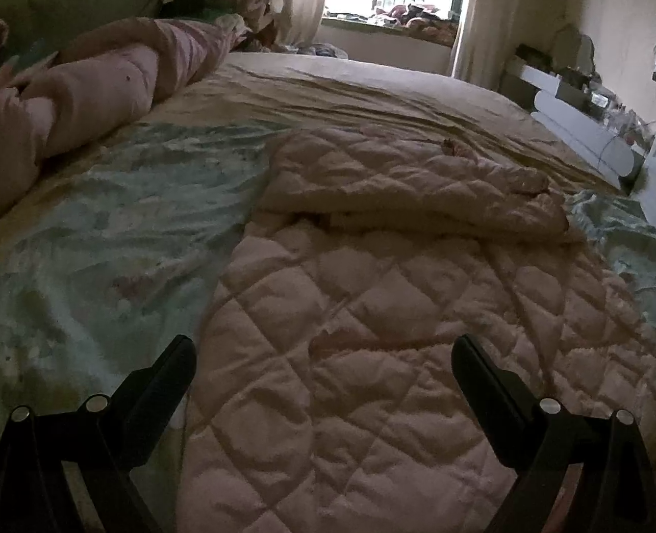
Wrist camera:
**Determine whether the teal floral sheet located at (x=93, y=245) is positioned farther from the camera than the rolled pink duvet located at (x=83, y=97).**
No

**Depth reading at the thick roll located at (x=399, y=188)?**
34.4 cm

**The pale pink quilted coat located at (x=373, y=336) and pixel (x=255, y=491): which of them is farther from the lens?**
The pale pink quilted coat located at (x=373, y=336)

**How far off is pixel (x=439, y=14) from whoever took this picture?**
207.2 cm

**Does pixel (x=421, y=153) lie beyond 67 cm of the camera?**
No

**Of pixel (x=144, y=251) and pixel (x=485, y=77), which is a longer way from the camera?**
Pixel (x=485, y=77)

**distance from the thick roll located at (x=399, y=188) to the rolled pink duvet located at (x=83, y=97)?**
66.3 cm

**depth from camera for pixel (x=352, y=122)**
68.5 cm

